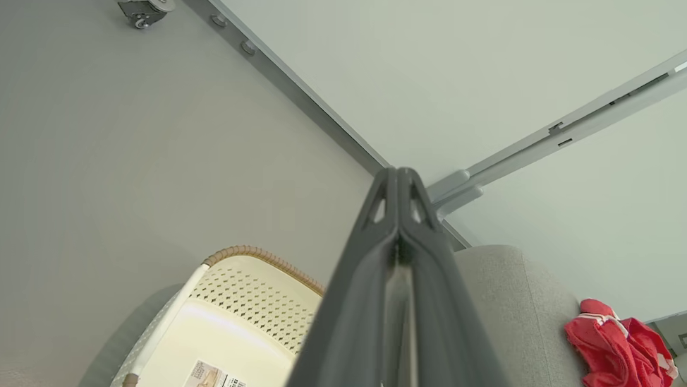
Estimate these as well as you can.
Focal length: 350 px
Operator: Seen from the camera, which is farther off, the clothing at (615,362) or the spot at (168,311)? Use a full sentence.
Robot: Of the clothing at (615,362) and the spot at (168,311), the camera is farther from the clothing at (615,362).
